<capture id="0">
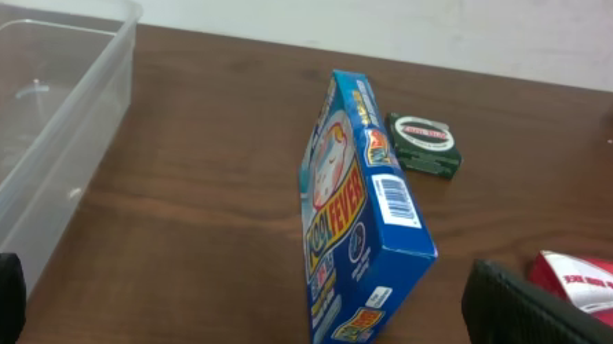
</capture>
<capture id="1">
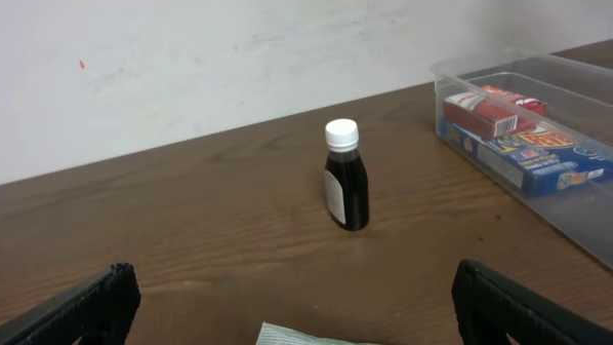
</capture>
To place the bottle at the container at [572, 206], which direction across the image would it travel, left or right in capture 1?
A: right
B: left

A

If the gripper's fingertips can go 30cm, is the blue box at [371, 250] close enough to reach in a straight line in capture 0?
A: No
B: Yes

B

